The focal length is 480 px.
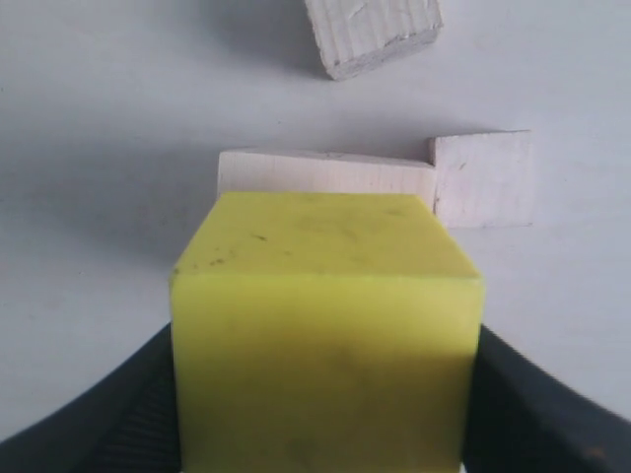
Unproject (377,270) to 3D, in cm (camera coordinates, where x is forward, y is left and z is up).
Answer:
(8.7, -1.1, -0.9)

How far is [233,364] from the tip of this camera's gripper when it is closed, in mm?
35

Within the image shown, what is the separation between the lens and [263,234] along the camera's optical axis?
0.105 meters

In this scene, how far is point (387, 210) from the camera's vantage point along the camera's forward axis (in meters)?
0.123

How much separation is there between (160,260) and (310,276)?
8.21 inches

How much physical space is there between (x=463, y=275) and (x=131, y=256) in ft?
0.756

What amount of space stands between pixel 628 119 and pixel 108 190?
26.4 cm

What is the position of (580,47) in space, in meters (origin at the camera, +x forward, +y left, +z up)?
(0.222, -0.121, 0.077)

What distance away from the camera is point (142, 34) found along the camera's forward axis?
0.829 ft

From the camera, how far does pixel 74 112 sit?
26.6 centimetres

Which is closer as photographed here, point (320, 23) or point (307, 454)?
point (307, 454)

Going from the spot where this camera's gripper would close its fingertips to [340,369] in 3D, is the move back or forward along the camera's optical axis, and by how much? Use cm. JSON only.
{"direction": "back", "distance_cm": 3.0}

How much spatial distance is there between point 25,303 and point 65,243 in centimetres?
4.8

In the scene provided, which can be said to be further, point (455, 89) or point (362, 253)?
point (455, 89)

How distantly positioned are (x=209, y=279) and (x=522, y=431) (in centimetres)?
5.5

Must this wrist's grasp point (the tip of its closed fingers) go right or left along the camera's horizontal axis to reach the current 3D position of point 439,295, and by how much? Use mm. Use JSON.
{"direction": "right", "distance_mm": 21}

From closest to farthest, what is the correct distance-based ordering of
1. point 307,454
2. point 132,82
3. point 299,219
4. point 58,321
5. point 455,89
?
1. point 307,454
2. point 299,219
3. point 455,89
4. point 132,82
5. point 58,321

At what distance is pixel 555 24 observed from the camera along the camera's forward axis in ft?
0.729

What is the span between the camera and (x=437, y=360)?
8.9 centimetres

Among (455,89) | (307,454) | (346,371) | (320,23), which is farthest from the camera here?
(455,89)

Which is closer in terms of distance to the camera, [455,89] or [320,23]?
[320,23]

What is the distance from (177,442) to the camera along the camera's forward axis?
0.093 metres

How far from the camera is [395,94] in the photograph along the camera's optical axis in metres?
0.239

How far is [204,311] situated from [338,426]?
3.1cm

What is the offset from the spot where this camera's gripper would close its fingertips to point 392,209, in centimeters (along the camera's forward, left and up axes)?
(0.4, -1.9, 3.6)

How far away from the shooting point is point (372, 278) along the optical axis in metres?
0.085

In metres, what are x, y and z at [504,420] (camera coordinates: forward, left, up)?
(0.079, -0.031, -0.033)
